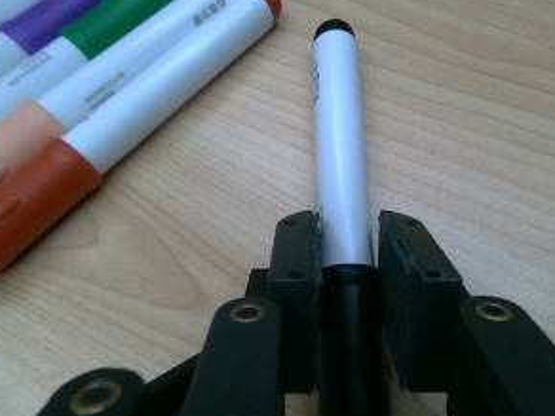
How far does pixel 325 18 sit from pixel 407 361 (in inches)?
5.25

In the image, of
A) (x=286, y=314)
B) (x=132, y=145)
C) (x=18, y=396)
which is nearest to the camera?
(x=286, y=314)

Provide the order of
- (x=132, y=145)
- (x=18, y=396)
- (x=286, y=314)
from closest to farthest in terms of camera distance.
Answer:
(x=286, y=314), (x=18, y=396), (x=132, y=145)

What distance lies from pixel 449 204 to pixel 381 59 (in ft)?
0.200

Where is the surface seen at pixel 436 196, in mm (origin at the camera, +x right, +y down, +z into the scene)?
(48, -3, 122)

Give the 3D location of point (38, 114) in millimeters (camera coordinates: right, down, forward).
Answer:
(-68, -27, 125)

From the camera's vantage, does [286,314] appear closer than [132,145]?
Yes

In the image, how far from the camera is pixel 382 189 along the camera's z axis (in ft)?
0.407

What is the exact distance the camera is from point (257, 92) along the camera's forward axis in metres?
0.144

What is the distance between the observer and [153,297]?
114mm

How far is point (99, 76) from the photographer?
0.132 meters

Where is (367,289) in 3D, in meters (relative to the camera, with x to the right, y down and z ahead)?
(0.020, 0.018, 0.088)

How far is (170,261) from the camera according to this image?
0.389 ft

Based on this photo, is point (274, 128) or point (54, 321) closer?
point (54, 321)

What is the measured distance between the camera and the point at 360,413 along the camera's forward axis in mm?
75

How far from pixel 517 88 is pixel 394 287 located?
0.337 feet

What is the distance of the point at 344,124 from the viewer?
10.6 centimetres

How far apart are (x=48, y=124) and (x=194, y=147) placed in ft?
0.135

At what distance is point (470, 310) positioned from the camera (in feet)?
0.211

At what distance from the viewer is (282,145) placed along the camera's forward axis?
13.4cm

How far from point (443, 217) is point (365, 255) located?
4.1 centimetres

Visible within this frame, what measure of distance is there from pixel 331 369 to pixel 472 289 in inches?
2.04
